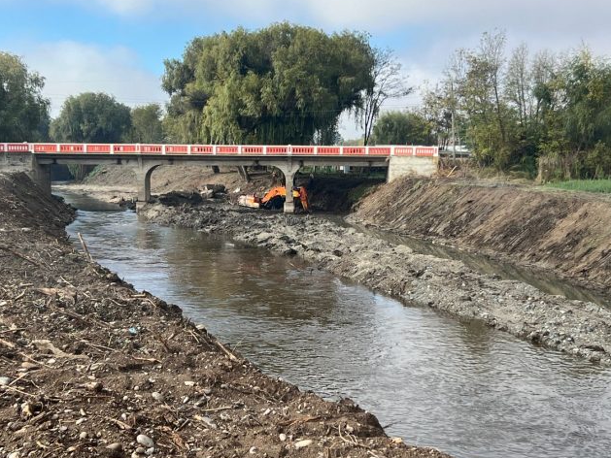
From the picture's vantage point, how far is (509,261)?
32685mm

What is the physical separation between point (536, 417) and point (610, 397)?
2.30 metres

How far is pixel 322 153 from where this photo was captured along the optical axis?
187ft

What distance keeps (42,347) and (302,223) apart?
35147mm

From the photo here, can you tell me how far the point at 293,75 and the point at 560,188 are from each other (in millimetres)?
30117

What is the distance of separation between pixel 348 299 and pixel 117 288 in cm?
842

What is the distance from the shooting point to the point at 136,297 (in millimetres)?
18035

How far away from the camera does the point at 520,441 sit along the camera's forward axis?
1183 centimetres

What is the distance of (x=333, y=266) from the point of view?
29.7 m

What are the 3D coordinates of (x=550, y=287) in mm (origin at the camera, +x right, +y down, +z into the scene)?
(9880, 2371, 26255)

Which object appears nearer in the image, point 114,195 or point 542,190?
point 542,190

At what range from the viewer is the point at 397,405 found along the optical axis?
13.5m

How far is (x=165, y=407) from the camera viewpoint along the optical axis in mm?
9992

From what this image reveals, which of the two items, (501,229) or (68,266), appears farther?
(501,229)

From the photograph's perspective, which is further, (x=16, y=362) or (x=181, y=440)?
(x=16, y=362)

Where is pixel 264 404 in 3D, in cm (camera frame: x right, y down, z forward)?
(-67, 288, 1082)

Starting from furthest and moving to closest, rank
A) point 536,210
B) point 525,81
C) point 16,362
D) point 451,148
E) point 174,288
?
point 451,148 → point 525,81 → point 536,210 → point 174,288 → point 16,362

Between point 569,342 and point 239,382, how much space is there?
398 inches

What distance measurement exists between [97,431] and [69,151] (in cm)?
5354

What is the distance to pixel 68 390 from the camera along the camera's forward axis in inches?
400

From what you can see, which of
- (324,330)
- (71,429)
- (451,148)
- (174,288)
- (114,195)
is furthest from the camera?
(114,195)

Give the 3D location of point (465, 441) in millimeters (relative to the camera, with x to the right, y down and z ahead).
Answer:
(2898, 3853, 11802)

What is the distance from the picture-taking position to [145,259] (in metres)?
32.7
